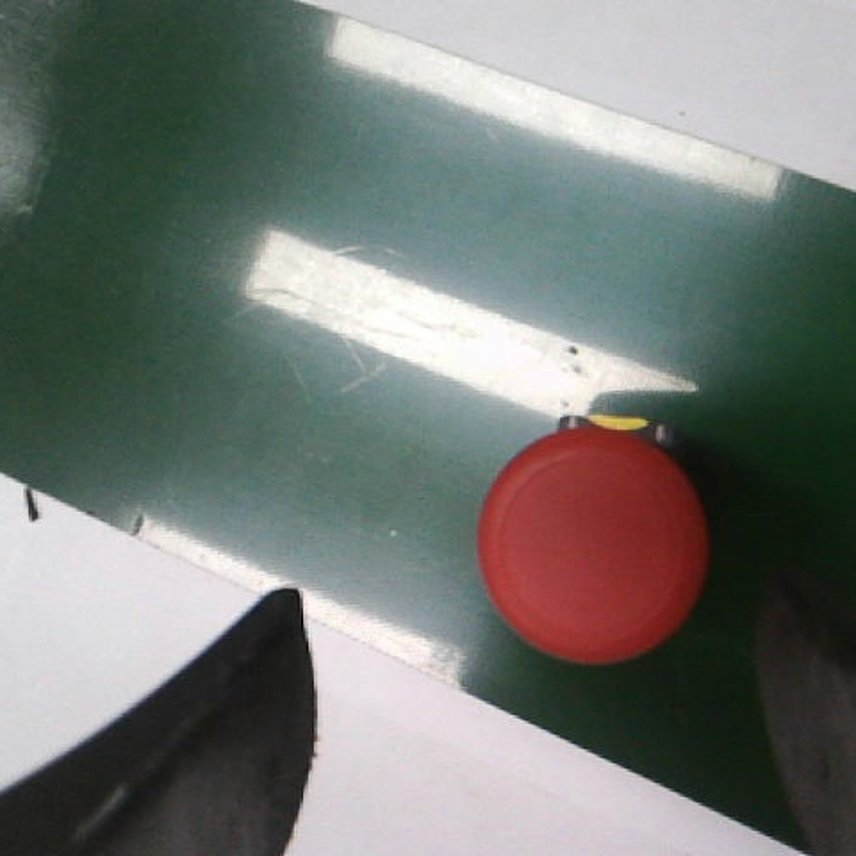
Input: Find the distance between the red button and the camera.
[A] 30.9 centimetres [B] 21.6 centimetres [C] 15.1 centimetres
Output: [C] 15.1 centimetres
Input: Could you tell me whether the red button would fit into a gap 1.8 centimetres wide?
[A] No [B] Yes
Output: [A] No
